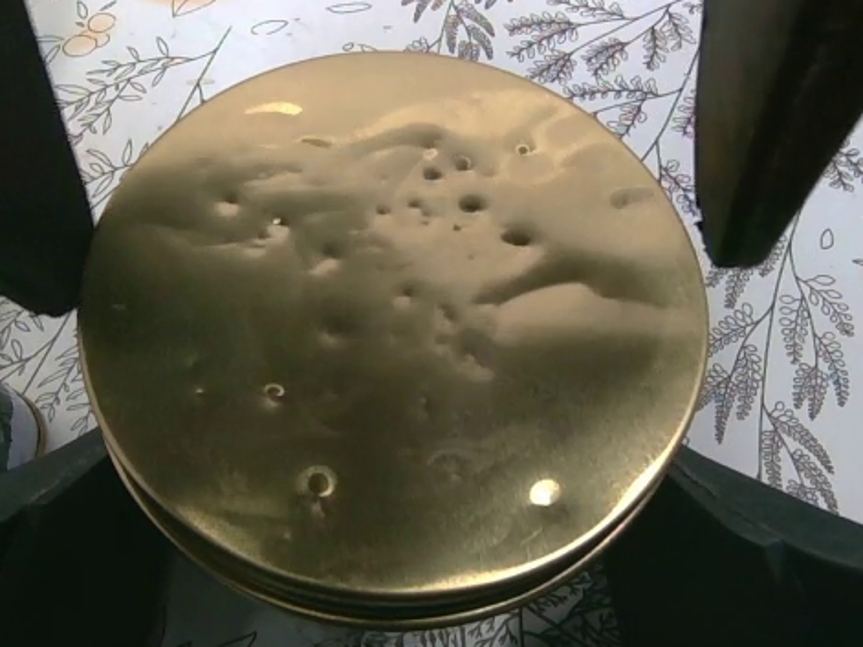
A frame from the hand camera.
Is the separation between the gold disc at <394, 305> and the tool tip below 1 inch?
(A) Yes (B) No
B
